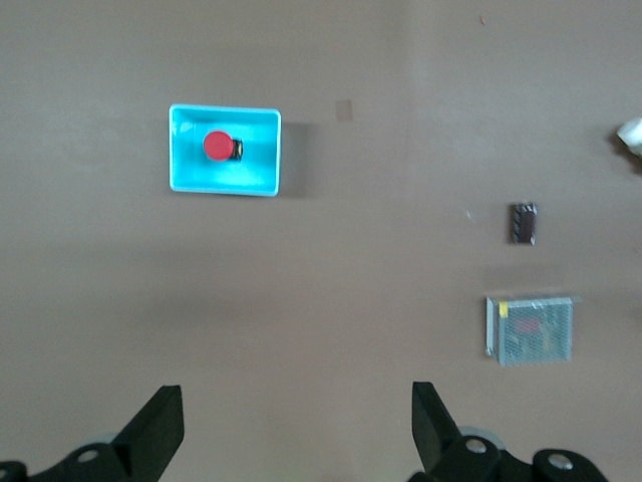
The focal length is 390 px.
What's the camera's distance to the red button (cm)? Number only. 50.3
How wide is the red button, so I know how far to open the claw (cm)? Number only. 3.8
